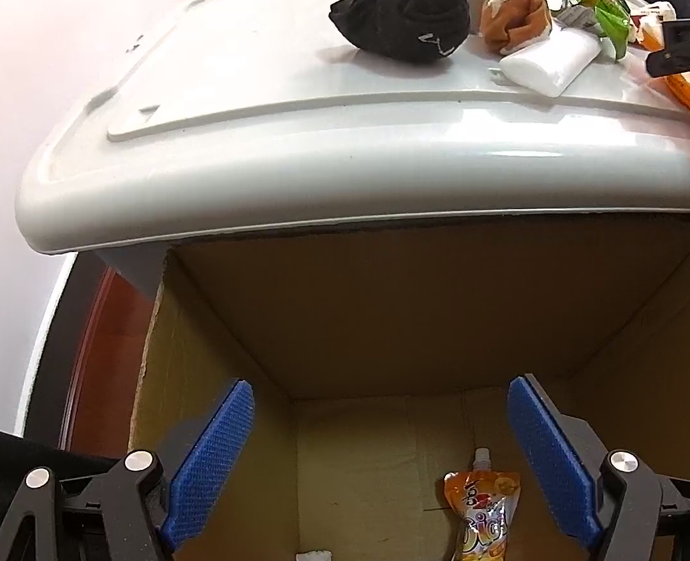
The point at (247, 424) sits 10.9 cm from the camera.
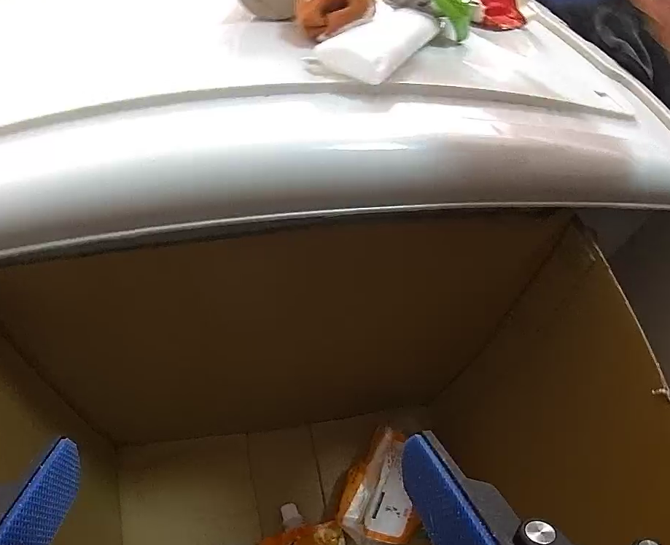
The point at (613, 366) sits 22.8 cm from the camera.
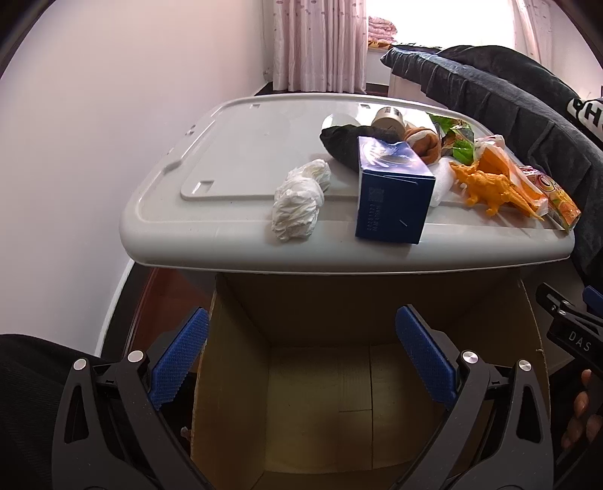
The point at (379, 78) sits 162.7 cm from the camera.
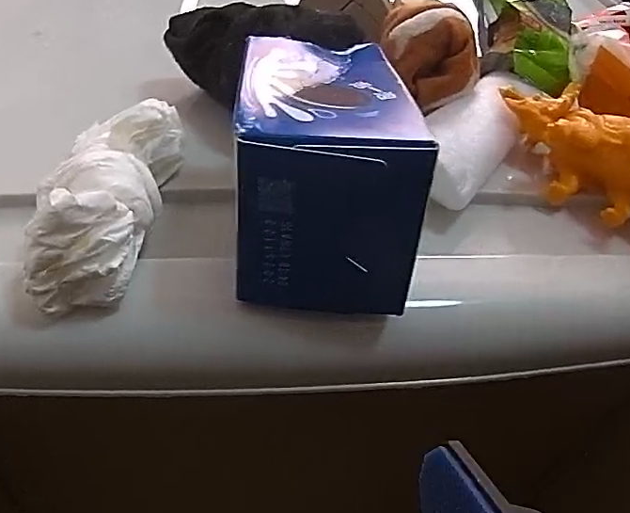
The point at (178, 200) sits 20.1 cm from the camera.
